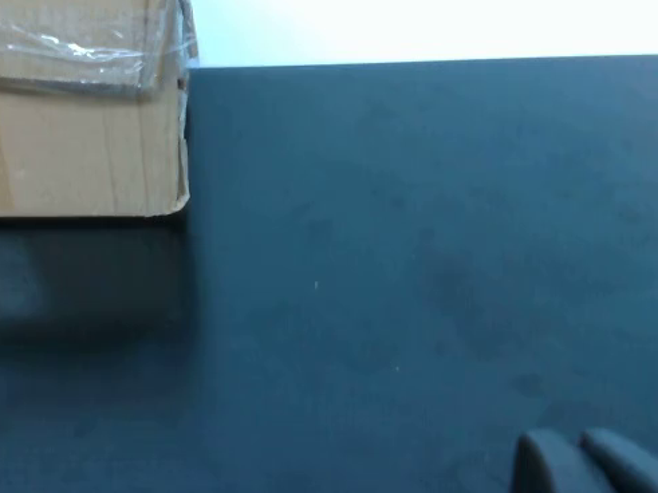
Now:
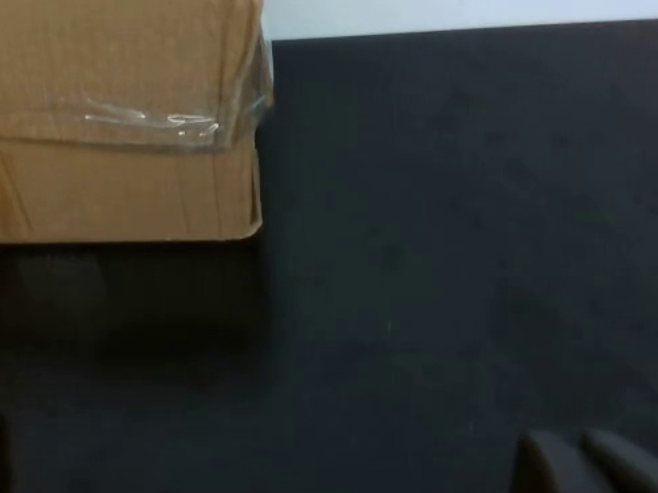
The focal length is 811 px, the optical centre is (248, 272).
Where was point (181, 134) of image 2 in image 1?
[107, 71]
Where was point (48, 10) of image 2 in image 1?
out of view
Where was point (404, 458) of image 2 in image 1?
[333, 399]
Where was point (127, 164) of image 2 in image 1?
[54, 114]
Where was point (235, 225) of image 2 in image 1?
[162, 196]
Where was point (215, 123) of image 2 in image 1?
[140, 60]
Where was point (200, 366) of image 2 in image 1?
[123, 321]
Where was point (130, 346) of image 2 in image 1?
[51, 304]
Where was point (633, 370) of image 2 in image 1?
[557, 323]
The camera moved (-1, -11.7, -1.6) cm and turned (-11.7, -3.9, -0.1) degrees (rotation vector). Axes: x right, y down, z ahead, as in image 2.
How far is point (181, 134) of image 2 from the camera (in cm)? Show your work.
In image 1: (107, 71)
Lens distortion: small
Without the rotation = (107, 71) rotated by (11.7, 3.9, 0.1) degrees = (156, -114)
Shift in y = -114 - 134 = -248 px
Pixels from centre = -114 - 272 = -386 px
Depth = (focal length * move down - pixels from centre * move ahead) / shift = (811 * (-11.7) - (-386) * (-1.6)) / (-248) = (-9488.7 - 617.6) / (-248) = -10106.3 / (-248) = 40.8 cm
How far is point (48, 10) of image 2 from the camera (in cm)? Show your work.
In image 1: out of view, so can't triangulate
Depth by eye ~ 35.7 cm
